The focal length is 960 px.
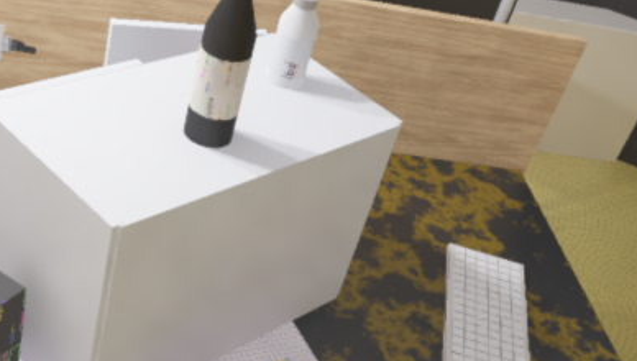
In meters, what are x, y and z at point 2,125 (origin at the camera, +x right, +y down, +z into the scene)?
(-0.353, -0.062, 1.057)

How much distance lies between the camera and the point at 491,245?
1688mm

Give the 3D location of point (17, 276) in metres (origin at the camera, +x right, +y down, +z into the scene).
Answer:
(-0.364, 0.115, 1.133)

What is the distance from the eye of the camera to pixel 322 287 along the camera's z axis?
1.401m

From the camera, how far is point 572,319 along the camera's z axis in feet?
5.166

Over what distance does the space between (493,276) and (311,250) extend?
16.17 inches

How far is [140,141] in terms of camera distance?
1.097 meters

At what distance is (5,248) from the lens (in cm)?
113.3

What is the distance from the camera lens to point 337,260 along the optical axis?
138.3 centimetres

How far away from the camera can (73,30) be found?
1609mm

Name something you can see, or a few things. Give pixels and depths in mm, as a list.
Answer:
- bottle [225,56]: 1057 mm

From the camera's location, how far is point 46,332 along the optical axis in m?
1.120
